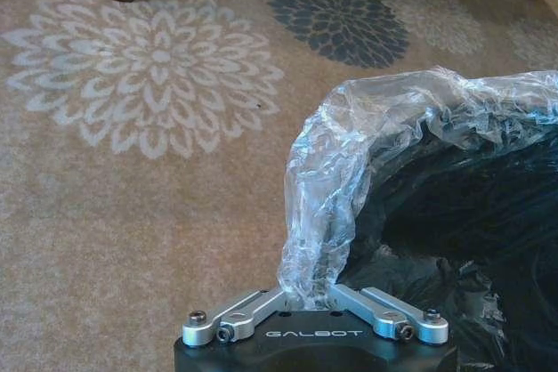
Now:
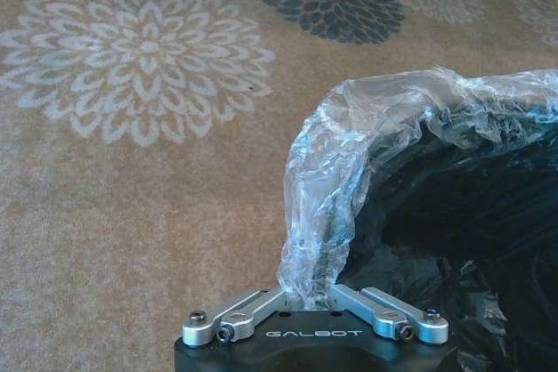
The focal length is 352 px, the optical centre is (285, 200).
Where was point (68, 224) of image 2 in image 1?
[73, 235]
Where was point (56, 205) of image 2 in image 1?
[62, 214]
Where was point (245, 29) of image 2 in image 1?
[255, 45]
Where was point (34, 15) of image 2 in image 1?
[46, 15]
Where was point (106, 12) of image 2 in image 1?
[119, 18]
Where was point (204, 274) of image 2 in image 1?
[206, 292]
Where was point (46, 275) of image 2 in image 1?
[49, 286]
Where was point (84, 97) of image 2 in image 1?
[93, 104]
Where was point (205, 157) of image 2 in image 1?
[211, 174]
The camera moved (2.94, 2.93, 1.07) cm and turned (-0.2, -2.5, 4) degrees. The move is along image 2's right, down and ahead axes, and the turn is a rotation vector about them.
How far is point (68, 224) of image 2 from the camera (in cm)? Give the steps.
Match in image 1: (73, 235)
Lens distortion: small
Corrected for the turn = (73, 235) rotated by (0.2, 2.5, -4) degrees = (96, 247)
Shift in x = 96 - 68 = 28 px
Pixels from centre = 96 - 285 = -189 px
Depth = (focal length * move right - pixels from centre * move ahead) / shift = (352 * 2.94 - (-189) * 1.07) / 28 = (1034.88 - (-202.23)) / 28 = 1237.11 / 28 = 44.2 cm
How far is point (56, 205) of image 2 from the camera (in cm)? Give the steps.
Match in image 1: (62, 214)
Lens distortion: small
Corrected for the turn = (62, 214) rotated by (0.2, 2.5, -4) degrees = (84, 227)
Shift in x = 84 - 56 = 28 px
Pixels from centre = 84 - 285 = -201 px
Depth = (focal length * move right - pixels from centre * move ahead) / shift = (352 * 2.94 - (-201) * 1.07) / 28 = (1034.88 - (-215.07)) / 28 = 1249.95 / 28 = 44.6 cm
